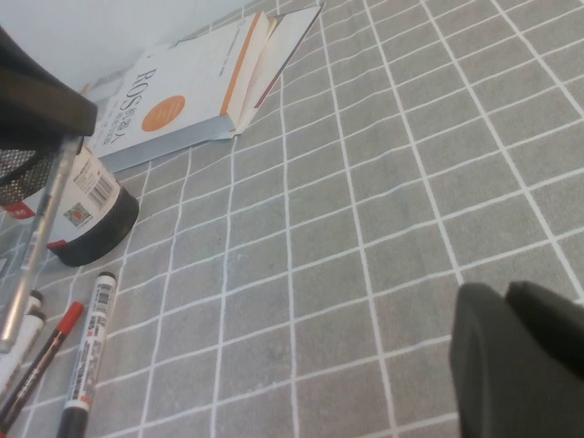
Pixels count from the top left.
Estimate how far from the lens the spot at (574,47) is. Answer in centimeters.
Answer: ~37.2cm
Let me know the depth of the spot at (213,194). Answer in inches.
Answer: ~17.9in
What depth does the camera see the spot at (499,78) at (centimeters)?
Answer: ~38.9cm
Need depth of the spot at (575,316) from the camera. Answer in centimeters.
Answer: ~8.3cm
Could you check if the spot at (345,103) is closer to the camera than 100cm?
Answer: yes
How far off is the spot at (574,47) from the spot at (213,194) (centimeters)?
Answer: ~28.1cm
